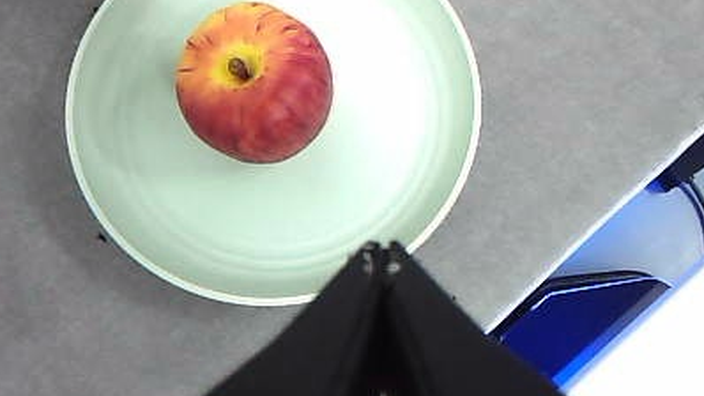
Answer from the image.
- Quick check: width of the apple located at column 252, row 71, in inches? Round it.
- Something like 3 in.
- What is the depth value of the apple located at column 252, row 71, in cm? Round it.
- Its depth is about 35 cm.
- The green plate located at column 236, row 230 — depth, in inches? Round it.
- Roughly 15 in.
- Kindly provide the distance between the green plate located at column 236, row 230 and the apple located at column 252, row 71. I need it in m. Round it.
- ~0.09 m
